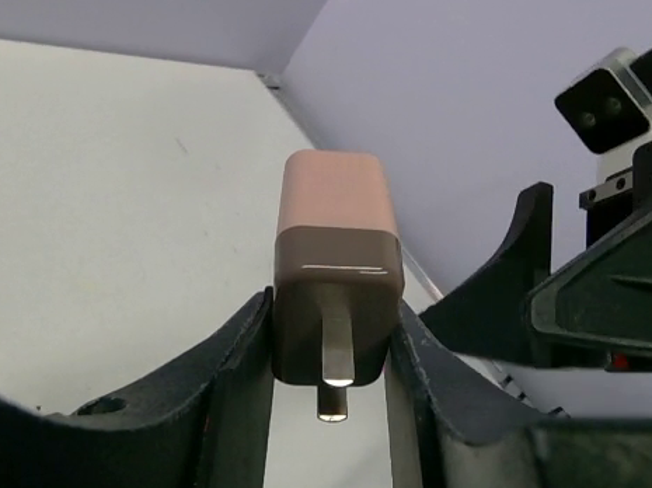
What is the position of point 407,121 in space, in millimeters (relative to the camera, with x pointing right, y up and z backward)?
(125, 189, -838)

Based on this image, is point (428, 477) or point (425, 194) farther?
point (425, 194)

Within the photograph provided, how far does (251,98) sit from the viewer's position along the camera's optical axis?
2.803 ft

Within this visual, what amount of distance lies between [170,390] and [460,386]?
45 millimetres

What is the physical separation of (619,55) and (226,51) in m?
0.686

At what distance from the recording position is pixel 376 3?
83.5 centimetres

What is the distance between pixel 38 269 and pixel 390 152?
0.552m

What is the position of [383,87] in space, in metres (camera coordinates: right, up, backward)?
(0.090, 0.244, -0.852)

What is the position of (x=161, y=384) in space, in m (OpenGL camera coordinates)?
(-0.025, -0.022, -0.087)

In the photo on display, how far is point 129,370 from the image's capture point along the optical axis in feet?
1.473

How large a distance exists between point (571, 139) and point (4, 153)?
643 mm

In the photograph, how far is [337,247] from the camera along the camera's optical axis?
0.358ft

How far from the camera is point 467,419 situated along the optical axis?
0.226ft

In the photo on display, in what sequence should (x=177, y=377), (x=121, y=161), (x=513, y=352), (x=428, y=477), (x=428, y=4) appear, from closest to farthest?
(x=428, y=477) < (x=177, y=377) < (x=513, y=352) < (x=121, y=161) < (x=428, y=4)

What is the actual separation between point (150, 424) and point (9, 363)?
40.2cm

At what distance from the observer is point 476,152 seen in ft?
2.553

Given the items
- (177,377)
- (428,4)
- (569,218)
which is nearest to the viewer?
(177,377)

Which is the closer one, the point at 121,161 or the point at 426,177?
the point at 121,161

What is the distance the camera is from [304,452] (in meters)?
0.490

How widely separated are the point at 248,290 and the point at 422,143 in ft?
1.284

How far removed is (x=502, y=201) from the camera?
767mm

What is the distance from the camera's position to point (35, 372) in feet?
1.337

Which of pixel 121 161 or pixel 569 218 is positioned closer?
pixel 121 161
